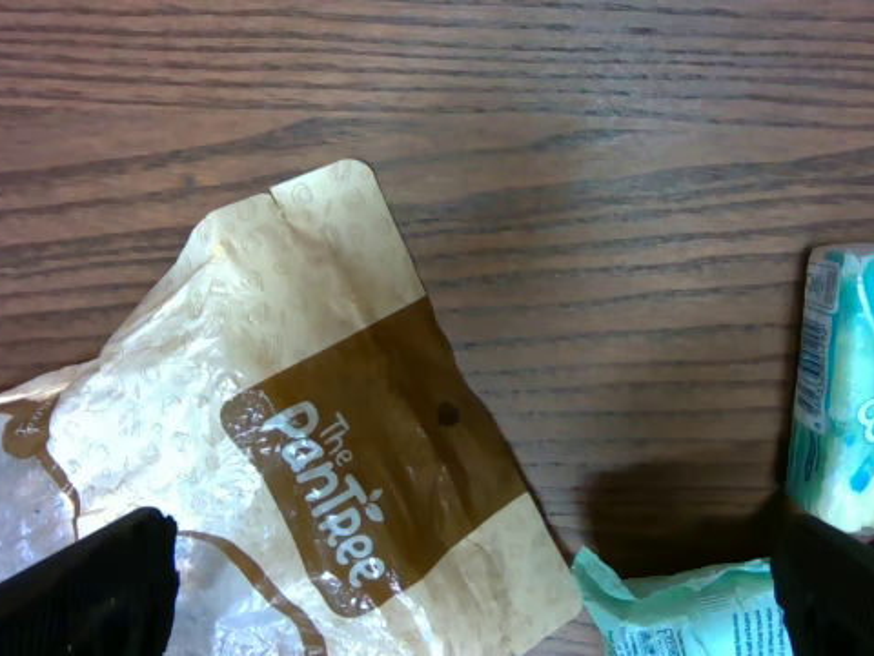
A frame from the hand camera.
Depth aside, aligning with the white barcode sticker at pixel 818,321 needs a move of 3.4 inches to the right and 0.3 inches up.
Measured sideways from the fingers, the position of the green packet at pixel 705,611 is 2.2 inches to the right.
Depth-wise, along the approach, the green packet at pixel 705,611 lies in front of the fingers by 1.5 inches.
The gap between the jaw tips and the tan pouch at pixel 272,412 is about 3.1 inches.
